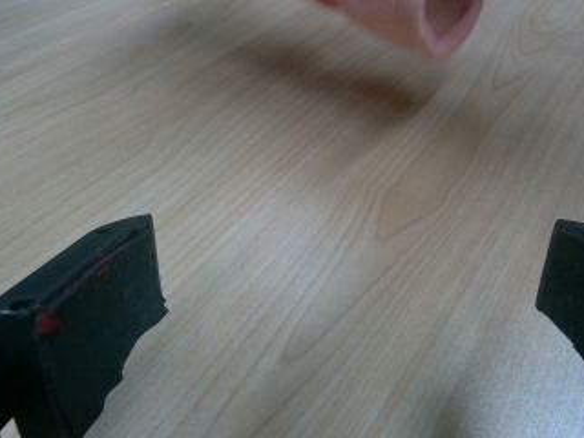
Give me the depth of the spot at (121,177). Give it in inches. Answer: Close to 7.6 in.
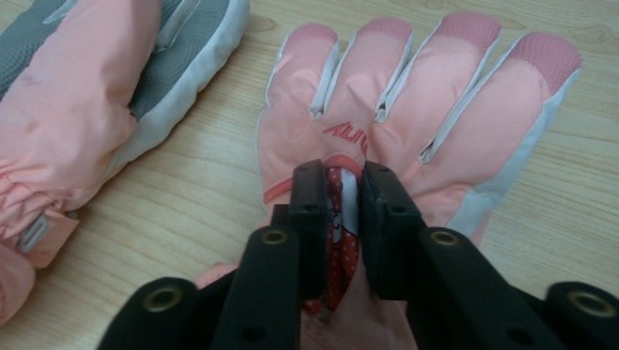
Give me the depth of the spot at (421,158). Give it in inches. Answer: Close to 4.4 in.
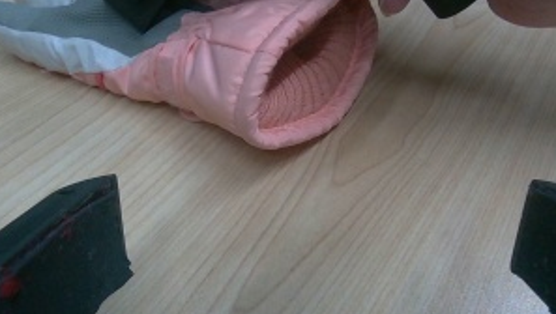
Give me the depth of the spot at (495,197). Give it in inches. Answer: Close to 5.7 in.
